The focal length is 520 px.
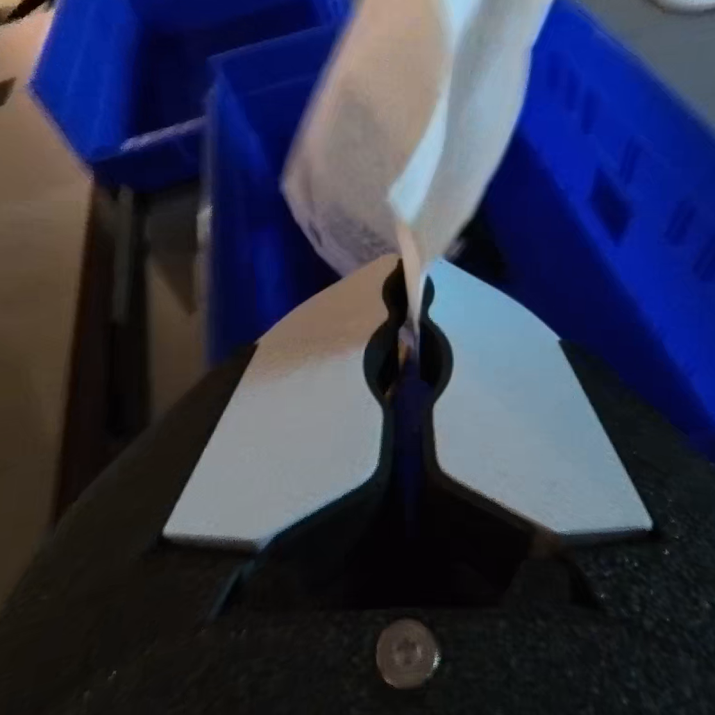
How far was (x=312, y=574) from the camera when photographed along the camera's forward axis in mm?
75

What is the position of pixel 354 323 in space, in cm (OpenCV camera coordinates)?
(0.0, -0.7, 10.1)

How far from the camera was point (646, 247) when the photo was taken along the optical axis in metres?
0.243

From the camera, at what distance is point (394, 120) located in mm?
103

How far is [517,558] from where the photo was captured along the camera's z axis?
6.9 centimetres

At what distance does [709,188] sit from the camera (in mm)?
193

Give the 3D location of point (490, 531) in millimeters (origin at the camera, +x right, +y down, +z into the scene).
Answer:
(18, 22, 69)

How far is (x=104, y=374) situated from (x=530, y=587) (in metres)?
0.296

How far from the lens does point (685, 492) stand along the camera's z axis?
6.7 centimetres

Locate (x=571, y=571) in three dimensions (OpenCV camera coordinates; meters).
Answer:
(0.025, 0.024, 0.061)

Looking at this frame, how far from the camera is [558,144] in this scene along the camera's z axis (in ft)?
0.989

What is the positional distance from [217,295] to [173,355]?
0.424ft

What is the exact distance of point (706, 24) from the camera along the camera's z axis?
14.59 inches

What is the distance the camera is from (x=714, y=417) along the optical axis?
22.7 centimetres
